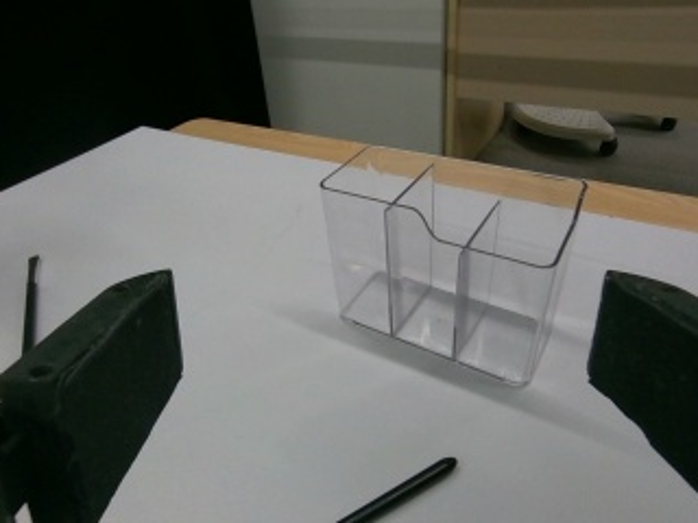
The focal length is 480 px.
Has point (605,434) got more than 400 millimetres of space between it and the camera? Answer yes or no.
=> No
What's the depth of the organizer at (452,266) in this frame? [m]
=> ~0.240 metres
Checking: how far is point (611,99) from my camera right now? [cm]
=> ~128.2 centimetres
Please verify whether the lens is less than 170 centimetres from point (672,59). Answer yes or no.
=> Yes
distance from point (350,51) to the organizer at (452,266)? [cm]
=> ~146.8 centimetres
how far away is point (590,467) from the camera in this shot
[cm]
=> ~22.4 centimetres
